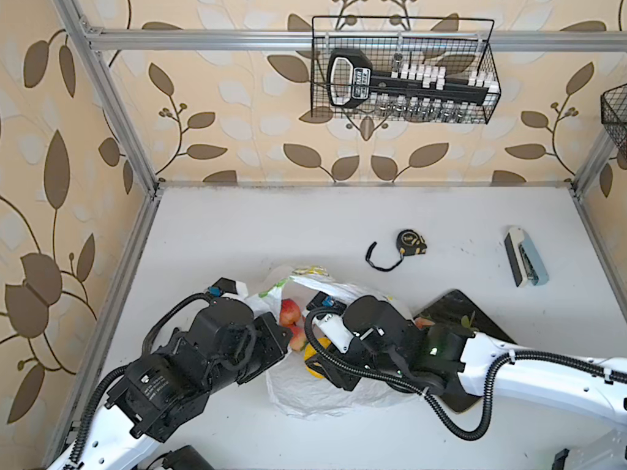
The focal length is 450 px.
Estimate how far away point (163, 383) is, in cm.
48.7
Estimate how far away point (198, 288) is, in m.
0.652
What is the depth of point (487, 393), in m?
0.504
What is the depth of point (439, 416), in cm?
53.7
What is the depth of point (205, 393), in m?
0.510
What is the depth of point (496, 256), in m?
1.083
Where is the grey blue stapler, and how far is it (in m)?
(521, 255), 1.042 m
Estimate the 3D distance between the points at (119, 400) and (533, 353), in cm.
45.2
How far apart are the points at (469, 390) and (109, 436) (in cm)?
39.7
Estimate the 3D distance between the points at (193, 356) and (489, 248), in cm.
79.0
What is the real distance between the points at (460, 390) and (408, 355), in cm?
7.4
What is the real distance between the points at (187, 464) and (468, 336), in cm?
45.5
